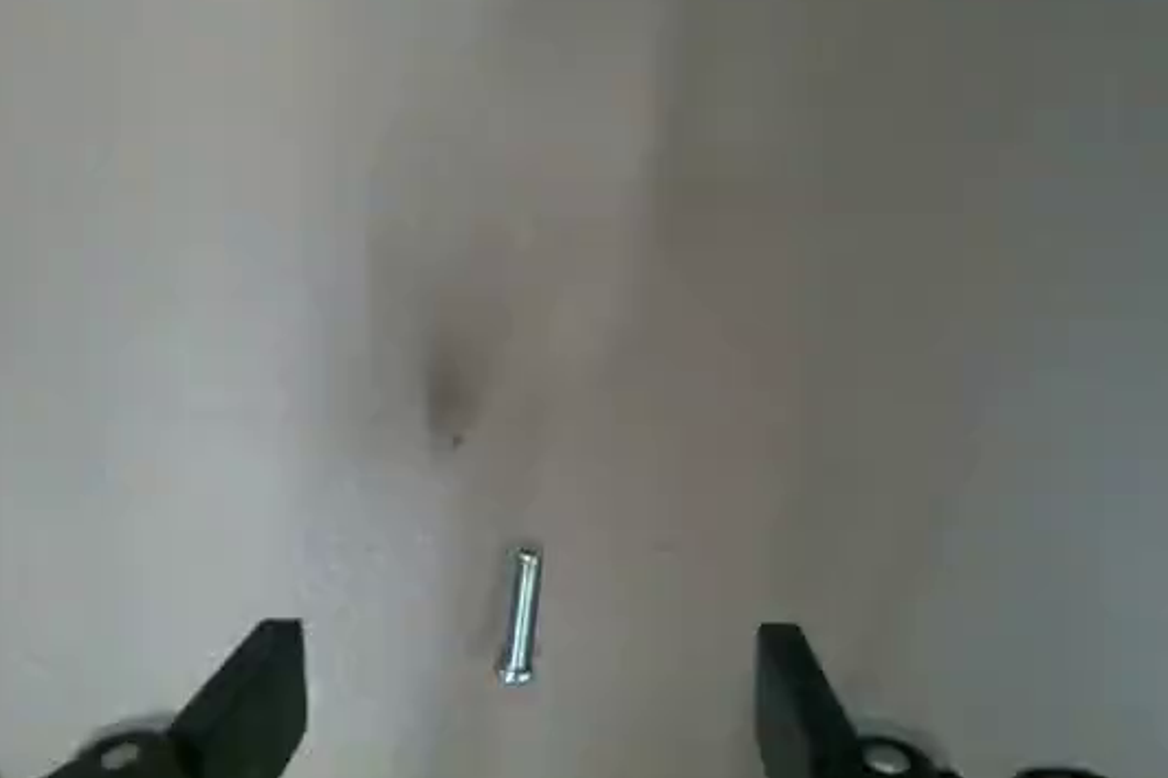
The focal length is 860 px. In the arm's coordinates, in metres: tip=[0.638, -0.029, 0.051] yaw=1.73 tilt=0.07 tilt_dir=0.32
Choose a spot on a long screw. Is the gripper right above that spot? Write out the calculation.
Long screw: at (515, 614)
Where the gripper would land: (547, 529)
Gap right in the picture ≈ -0.008 m
Gap up in the picture ≈ -0.022 m
Picture right, in the arm's axes = (cos(yaw), sin(yaw)) = (cos(1.73), sin(1.73)) = (-0.159, 0.987)
Picture up, in the arm's axes = (-sin(yaw), cos(yaw)) = (-0.987, -0.159)
Move = gap right × picture right + gap up × picture up = -0.008 × (-0.159, 0.987) + (-0.022) × (-0.987, -0.159) = (0.023, -0.004) m
New position = tip + move = (0.638, -0.029) + (0.023, -0.004) = (0.661, -0.033) m
Length of the move = √(0.023² + (-0.004)²) = 0.023 m
Lined up (within 0.02 m)? 0.023 ≥ 0.02, so no
